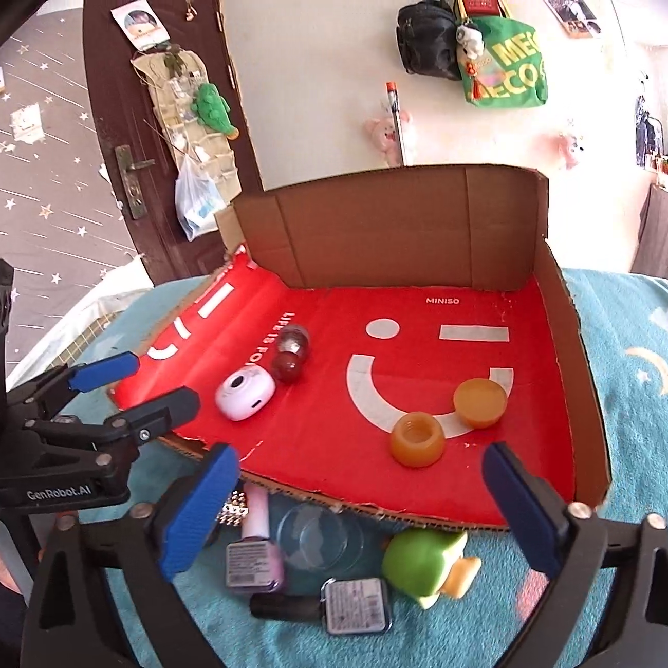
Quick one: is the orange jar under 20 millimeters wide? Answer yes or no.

no

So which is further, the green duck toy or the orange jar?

the orange jar

